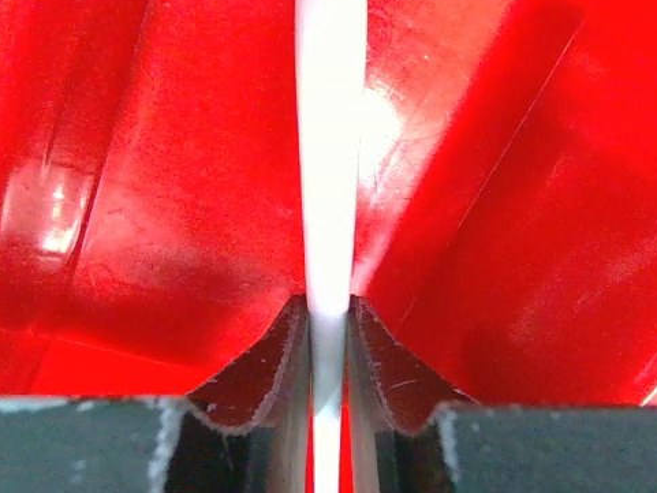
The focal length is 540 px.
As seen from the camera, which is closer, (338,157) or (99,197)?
(338,157)

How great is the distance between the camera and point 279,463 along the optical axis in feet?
0.205

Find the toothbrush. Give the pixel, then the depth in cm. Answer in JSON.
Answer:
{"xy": [329, 119], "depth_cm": 9.6}

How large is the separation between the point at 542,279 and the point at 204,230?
3.61 inches

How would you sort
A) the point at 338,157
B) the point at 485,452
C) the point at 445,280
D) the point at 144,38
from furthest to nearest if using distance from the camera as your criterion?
the point at 445,280, the point at 144,38, the point at 338,157, the point at 485,452

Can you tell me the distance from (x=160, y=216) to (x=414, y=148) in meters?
0.073

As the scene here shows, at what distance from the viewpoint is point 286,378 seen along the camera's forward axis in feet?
0.288

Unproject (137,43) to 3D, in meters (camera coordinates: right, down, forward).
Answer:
(-0.046, -0.049, 0.127)

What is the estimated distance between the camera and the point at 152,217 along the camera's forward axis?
0.149m

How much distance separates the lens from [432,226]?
0.520ft

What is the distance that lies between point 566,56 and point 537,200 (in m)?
0.037

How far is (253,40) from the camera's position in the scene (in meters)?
0.132

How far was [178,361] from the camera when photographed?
0.172 m

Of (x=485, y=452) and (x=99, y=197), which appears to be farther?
(x=99, y=197)

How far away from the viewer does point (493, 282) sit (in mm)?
131

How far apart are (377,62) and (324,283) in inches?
2.31

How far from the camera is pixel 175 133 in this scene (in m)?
0.140

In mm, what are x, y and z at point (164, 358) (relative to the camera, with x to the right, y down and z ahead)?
(-52, 36, 170)

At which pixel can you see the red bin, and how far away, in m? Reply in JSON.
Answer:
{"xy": [68, 160], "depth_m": 0.130}
